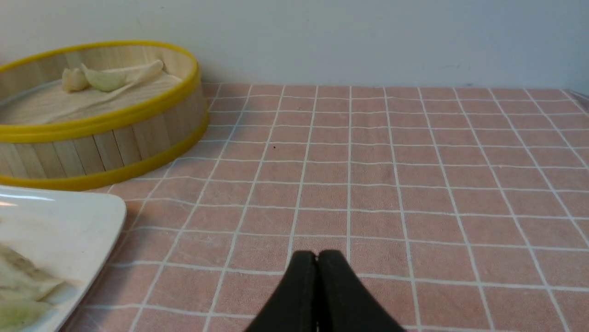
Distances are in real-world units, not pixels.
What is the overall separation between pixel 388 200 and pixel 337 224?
5.8 cm

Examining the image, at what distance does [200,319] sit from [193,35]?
441 mm

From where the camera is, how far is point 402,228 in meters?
0.358

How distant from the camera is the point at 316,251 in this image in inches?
13.34

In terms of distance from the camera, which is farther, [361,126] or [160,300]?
[361,126]

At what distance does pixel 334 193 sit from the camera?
403 mm

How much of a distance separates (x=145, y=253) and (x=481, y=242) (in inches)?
10.79

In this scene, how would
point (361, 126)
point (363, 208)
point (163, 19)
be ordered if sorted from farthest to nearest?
point (163, 19) > point (361, 126) > point (363, 208)

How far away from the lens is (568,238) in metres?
0.341

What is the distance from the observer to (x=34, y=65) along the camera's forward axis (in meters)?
0.551

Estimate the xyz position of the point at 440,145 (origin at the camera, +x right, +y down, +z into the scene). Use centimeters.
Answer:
(15.4, -3.2, 47.0)

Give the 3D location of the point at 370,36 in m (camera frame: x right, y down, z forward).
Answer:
(0.092, -0.188, 0.575)

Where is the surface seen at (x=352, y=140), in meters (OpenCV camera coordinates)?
(0.057, -0.039, 0.486)

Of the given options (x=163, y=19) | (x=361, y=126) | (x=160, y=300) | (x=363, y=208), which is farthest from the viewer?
(x=163, y=19)

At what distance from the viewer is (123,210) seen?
354 mm

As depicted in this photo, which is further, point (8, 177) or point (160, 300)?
point (8, 177)

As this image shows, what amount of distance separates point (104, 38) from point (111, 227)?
1.275 feet

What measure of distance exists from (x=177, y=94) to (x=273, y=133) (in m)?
0.119

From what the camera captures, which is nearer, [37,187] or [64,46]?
[37,187]

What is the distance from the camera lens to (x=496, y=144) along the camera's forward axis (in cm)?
46.8

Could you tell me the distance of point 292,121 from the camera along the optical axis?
1.742ft

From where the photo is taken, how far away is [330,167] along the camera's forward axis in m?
0.441

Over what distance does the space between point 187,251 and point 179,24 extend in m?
0.380
